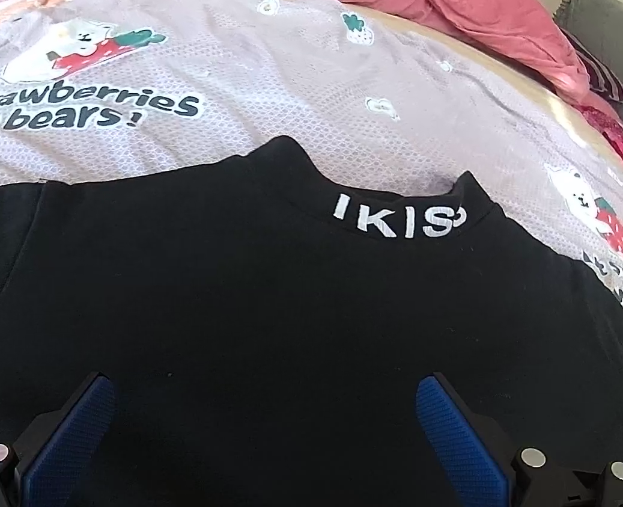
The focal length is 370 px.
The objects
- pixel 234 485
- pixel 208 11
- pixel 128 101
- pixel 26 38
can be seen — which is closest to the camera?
pixel 234 485

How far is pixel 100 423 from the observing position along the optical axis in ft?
0.286

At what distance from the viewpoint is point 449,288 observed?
185mm

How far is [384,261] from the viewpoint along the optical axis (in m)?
0.184

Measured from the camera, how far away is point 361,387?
137 mm

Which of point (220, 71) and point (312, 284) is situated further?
point (220, 71)

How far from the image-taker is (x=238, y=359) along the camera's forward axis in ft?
0.420

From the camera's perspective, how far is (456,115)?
35.5 cm

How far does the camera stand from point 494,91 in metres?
0.446

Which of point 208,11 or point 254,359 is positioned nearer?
point 254,359

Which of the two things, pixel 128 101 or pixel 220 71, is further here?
pixel 220 71

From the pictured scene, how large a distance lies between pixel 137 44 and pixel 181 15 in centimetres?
9.7

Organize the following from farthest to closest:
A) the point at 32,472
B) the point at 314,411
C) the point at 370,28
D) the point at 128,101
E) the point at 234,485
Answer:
the point at 370,28 > the point at 128,101 > the point at 314,411 > the point at 234,485 > the point at 32,472

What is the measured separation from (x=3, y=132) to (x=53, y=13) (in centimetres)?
27.4

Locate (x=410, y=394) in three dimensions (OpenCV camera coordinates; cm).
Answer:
(4.2, 5.7, 14.0)

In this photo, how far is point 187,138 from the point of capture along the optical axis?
0.206m

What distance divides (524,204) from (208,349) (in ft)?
0.952

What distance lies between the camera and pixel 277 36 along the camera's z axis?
1.134 feet

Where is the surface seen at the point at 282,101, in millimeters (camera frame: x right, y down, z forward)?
(-18, -108, 248)

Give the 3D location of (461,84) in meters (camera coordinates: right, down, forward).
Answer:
(0.204, -0.223, 0.426)

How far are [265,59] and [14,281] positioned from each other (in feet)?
0.840

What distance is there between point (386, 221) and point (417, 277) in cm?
3.6

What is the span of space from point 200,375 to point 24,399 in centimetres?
6.3
